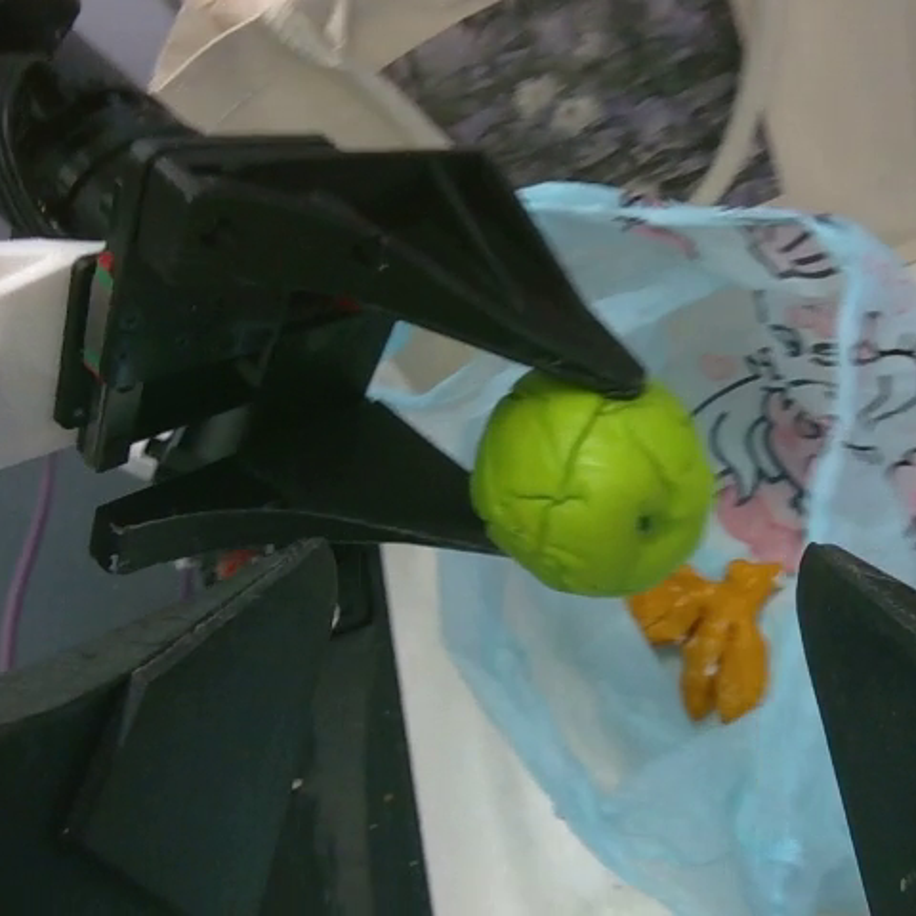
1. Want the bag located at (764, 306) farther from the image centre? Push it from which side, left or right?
Left
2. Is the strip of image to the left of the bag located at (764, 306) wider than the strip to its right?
Yes
